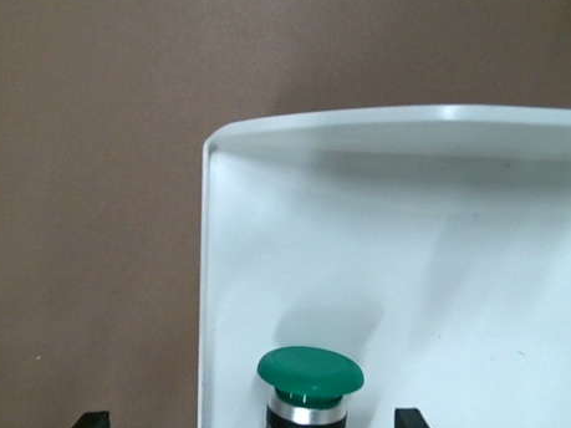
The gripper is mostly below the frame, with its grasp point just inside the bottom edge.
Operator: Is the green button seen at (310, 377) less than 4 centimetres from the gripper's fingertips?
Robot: yes
